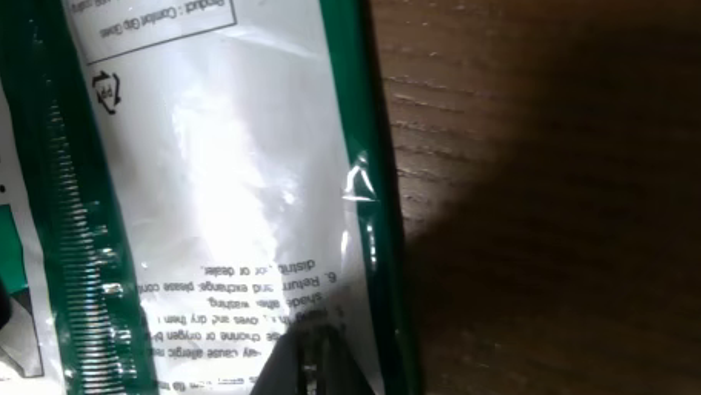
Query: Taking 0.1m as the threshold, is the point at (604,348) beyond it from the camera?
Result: No.
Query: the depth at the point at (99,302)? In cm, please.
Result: 9.6cm.
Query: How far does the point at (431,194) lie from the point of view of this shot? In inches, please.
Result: 3.3in.
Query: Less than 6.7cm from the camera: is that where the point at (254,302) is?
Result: No.
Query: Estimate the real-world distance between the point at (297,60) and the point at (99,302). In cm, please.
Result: 6.2cm.
